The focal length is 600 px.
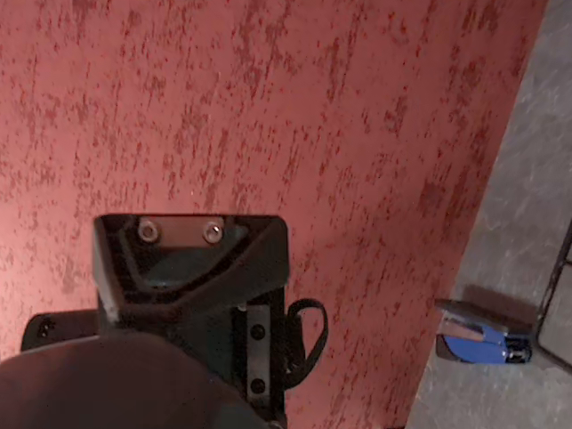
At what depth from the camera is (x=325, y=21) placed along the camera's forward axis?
2.354 feet

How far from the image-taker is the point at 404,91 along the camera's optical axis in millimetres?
743

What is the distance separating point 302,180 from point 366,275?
14.3 cm

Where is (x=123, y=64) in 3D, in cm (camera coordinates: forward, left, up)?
(69.5, 17.7, 14.6)

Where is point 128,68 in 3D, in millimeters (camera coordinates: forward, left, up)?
(696, 172, 143)

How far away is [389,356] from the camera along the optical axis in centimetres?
80.1

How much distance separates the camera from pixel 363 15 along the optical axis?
0.723 meters

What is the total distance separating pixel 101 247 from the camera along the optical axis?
18.5cm

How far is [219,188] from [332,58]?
0.625 feet

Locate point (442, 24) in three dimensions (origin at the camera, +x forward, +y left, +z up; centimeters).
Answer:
(73.6, -18.3, 19.8)

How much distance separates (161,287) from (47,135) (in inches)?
21.93

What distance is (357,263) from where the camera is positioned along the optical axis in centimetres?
77.1

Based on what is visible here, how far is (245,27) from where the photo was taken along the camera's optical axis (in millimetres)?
707

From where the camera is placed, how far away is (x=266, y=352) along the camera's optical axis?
0.746ft

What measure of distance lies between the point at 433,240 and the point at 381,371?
18.1 cm

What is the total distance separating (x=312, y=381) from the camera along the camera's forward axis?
31.20 inches

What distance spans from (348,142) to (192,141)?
0.184 metres
